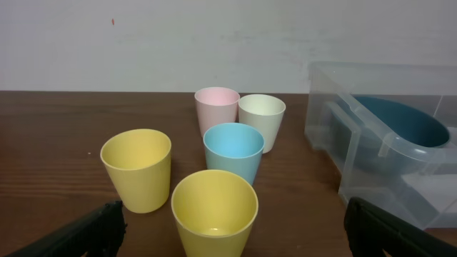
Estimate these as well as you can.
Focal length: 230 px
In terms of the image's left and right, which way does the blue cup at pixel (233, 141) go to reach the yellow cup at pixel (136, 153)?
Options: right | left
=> left
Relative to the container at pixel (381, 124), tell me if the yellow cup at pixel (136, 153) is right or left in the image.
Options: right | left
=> left
